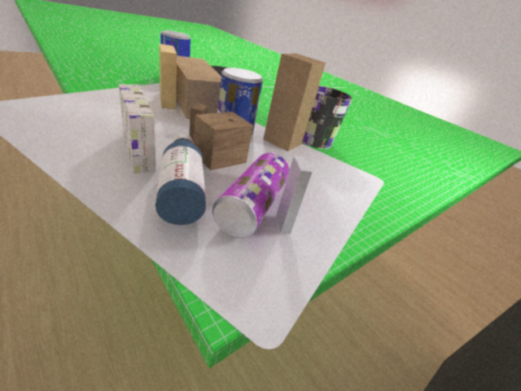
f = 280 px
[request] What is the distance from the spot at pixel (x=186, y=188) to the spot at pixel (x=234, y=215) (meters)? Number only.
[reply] 0.06
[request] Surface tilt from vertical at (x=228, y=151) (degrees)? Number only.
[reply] 0
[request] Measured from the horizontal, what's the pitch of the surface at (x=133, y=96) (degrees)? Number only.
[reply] 0
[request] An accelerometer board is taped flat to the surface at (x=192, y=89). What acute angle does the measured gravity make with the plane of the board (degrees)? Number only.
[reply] 0
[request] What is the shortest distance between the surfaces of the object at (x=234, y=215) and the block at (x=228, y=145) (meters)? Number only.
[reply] 0.04
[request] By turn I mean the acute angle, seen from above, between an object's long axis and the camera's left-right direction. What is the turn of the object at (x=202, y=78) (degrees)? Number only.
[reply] 66
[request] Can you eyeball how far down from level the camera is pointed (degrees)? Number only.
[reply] 35
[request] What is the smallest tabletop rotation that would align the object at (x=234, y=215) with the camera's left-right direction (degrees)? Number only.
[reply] 68
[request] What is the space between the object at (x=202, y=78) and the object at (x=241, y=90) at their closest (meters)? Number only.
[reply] 0.02
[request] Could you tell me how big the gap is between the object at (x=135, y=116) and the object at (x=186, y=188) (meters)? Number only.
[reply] 0.01
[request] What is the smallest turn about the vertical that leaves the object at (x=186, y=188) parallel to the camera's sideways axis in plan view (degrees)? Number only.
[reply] 78
